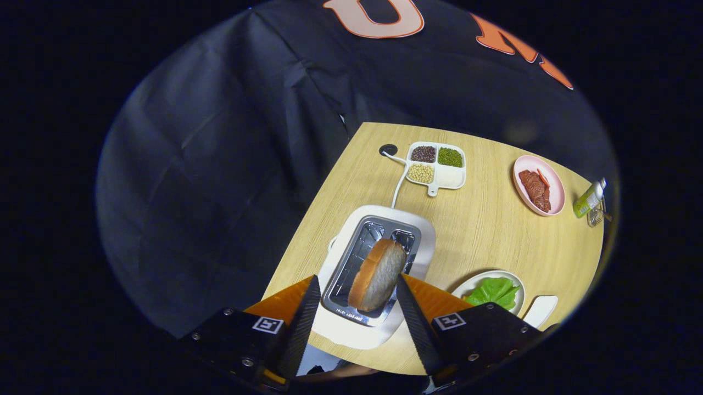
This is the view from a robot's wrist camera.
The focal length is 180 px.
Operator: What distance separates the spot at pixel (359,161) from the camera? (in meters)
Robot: Roughly 0.530 metres from the viewpoint.
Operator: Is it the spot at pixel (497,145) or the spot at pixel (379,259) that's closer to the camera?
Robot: Should be the spot at pixel (379,259).
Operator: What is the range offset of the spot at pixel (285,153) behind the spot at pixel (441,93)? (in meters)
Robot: It's 0.310 metres deeper.
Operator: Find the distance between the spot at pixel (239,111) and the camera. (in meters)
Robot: Approximately 0.481 metres.
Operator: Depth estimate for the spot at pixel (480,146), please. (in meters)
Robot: 0.426 metres.
